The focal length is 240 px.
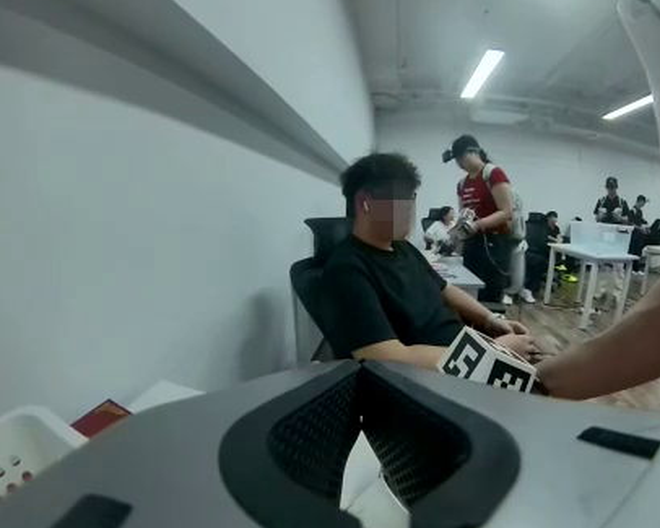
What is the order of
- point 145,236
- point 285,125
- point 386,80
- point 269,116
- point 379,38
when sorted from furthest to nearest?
point 386,80, point 379,38, point 285,125, point 269,116, point 145,236

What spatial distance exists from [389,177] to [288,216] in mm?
722

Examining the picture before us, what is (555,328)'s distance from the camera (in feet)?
6.21

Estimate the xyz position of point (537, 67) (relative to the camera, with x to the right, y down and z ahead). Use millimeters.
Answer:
(2831, -2687, 2014)

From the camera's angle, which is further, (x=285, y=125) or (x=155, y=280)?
(x=285, y=125)

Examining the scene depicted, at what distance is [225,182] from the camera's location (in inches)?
31.04

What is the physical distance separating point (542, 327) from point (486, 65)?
3287 mm

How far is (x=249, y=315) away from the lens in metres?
0.95

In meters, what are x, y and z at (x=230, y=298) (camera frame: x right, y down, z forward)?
(-0.344, 0.121, 0.836)

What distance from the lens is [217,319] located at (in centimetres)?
76.8

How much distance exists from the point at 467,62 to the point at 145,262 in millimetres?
3876

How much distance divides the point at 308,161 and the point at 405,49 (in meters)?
2.29

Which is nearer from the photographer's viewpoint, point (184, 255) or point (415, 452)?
point (415, 452)

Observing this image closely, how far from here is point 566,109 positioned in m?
2.59

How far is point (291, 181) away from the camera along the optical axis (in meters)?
1.25

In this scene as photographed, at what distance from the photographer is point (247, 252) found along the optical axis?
0.93m

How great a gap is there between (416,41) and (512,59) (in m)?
1.41

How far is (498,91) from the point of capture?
2820 millimetres

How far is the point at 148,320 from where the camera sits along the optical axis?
52.2 cm

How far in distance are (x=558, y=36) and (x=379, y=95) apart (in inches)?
103.91

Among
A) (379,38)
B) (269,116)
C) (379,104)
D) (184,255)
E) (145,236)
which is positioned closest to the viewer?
(145,236)

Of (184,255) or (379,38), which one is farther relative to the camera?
(379,38)

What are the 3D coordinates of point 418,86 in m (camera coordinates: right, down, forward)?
(1.298, -2.686, 2.982)
